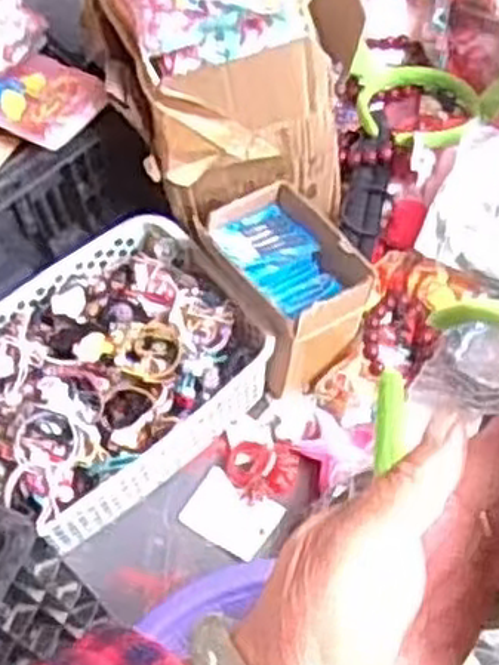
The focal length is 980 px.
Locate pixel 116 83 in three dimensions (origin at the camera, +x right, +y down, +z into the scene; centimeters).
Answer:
(-10.2, -18.9, 77.6)

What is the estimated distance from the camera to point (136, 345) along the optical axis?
2.693 feet

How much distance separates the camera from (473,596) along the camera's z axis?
32.0cm

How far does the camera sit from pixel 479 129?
0.935 meters

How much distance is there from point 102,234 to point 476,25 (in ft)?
1.583

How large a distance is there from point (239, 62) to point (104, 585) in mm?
434

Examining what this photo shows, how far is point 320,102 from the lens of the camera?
0.801 m

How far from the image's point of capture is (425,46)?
41.52 inches

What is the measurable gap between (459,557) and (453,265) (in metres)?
0.604

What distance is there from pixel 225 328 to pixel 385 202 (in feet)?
0.763

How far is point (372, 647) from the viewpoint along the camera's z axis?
0.282 m

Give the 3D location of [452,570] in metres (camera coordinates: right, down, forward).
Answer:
(0.066, 0.077, 0.312)

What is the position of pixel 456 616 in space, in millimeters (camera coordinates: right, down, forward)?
(69, 94, 317)

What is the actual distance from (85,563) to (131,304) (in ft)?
0.730

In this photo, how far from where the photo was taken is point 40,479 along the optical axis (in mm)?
767

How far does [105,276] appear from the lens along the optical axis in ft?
2.861

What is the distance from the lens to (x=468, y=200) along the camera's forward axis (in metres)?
0.912
